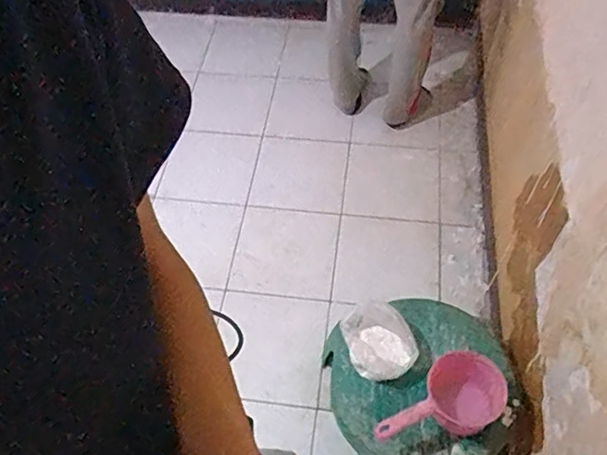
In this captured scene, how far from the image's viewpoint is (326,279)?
62.65 inches

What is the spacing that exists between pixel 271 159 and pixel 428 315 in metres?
0.877

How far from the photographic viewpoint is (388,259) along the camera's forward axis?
163.0 centimetres

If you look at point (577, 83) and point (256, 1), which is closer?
point (577, 83)

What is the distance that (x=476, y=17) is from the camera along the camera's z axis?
173.8 cm

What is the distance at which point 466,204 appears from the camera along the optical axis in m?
1.674

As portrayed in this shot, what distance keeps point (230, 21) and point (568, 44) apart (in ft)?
4.635

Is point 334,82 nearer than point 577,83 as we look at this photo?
No

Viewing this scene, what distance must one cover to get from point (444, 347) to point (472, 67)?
0.995 metres

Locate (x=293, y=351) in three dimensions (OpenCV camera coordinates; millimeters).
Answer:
(-27, 329, 1484)

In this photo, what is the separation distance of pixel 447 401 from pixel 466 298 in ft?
1.512

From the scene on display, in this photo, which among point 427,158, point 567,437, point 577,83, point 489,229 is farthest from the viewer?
point 427,158

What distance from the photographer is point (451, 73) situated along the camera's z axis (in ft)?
6.060

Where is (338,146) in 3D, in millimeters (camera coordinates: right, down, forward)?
(120, -277, 1905)

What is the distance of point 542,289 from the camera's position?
3.618 ft

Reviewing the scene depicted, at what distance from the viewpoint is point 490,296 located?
1458 millimetres

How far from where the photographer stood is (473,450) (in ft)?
3.545

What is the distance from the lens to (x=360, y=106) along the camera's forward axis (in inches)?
78.37

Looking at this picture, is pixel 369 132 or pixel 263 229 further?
pixel 369 132

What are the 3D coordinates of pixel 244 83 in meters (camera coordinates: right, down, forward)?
(-0.218, -0.533, 2.063)

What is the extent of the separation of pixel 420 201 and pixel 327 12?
817 millimetres

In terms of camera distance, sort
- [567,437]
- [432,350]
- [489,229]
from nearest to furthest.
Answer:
[567,437], [432,350], [489,229]

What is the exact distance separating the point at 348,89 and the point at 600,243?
1.303m
